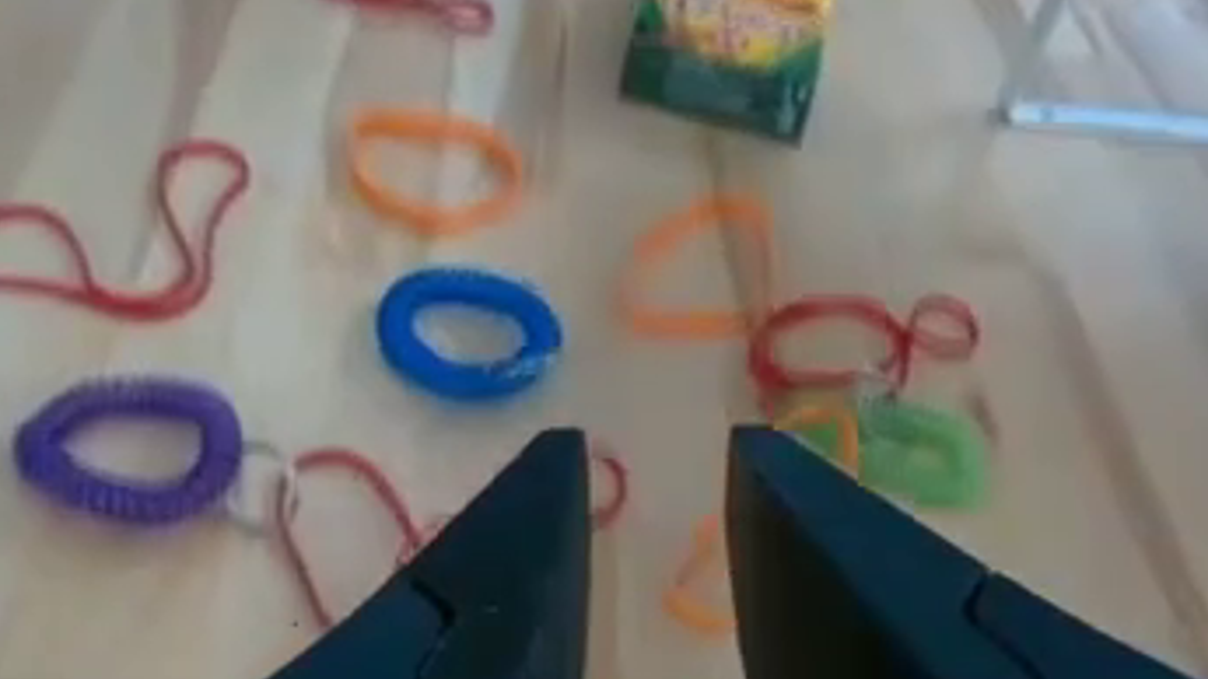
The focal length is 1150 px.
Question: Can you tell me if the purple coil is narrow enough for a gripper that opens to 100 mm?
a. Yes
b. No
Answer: a

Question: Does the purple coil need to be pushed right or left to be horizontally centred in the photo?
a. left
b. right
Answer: b

